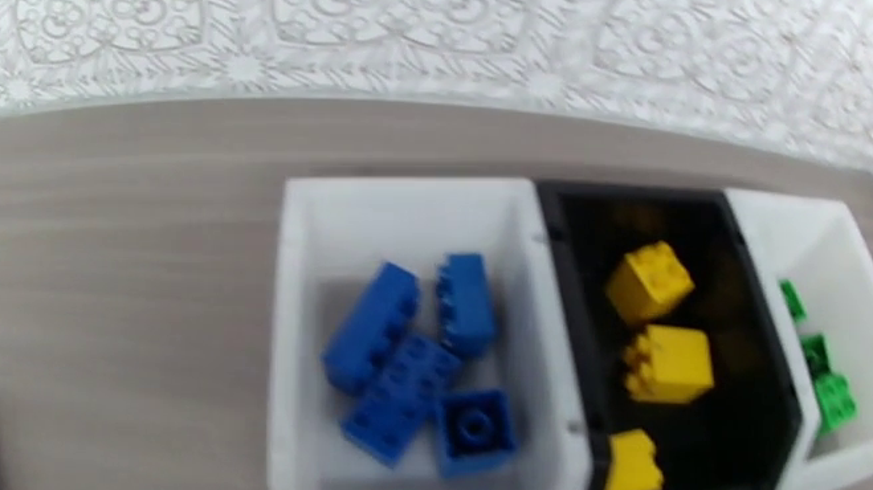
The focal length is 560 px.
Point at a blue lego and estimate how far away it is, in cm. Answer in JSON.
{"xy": [360, 346], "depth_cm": 26.4}
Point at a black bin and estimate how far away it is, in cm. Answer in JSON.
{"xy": [725, 444], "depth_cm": 27.4}
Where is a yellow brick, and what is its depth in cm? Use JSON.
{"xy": [652, 281], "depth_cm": 29.3}
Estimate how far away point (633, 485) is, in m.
0.24
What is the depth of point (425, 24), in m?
0.37
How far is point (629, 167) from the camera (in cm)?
39.3
